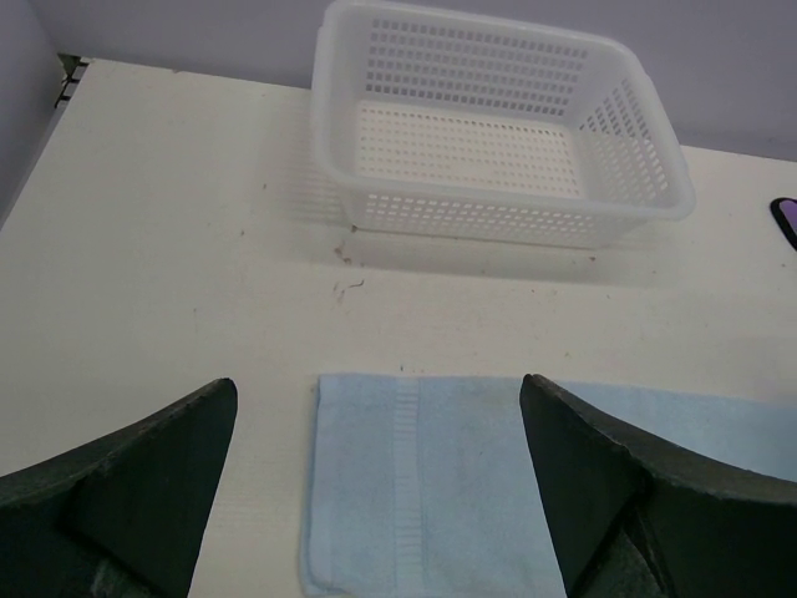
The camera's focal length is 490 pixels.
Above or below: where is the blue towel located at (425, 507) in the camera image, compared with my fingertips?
below

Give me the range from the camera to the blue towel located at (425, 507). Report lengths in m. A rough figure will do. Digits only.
0.36

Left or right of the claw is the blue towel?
right

